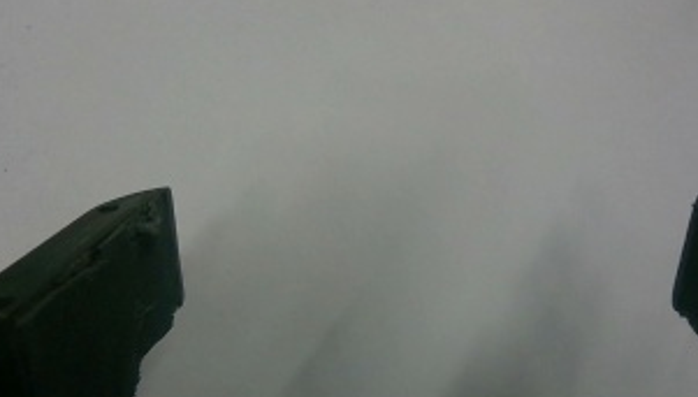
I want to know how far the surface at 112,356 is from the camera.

7.4 centimetres.

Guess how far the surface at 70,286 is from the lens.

6.6 centimetres.

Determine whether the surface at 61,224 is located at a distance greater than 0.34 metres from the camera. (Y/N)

N.

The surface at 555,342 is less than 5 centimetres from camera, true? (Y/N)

N.

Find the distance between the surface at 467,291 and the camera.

13.4 centimetres.

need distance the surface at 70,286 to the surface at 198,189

9.0 centimetres.

